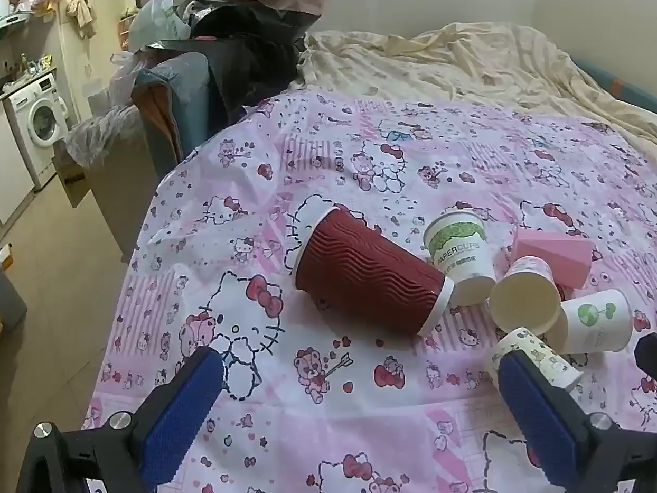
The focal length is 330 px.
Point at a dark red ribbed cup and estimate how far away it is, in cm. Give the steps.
Pixel: (368, 278)
Opposite edges: (309, 240), (435, 321)
Size in the image = sqrt((435 - 309)^2 + (321 - 240)^2) = 150 px
Real size ≈ 12.5 cm
Distance = focal length * real size / size in the image = 330 * 12.5 / 150 = 27.5 cm
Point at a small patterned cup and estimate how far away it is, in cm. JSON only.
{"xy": [527, 294], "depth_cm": 27.0}
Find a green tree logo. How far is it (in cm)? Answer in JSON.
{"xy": [591, 318], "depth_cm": 24.8}
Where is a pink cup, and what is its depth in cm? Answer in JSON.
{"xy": [553, 257], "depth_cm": 32.3}
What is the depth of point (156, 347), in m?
0.262
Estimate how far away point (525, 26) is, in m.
1.155
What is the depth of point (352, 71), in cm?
103.0
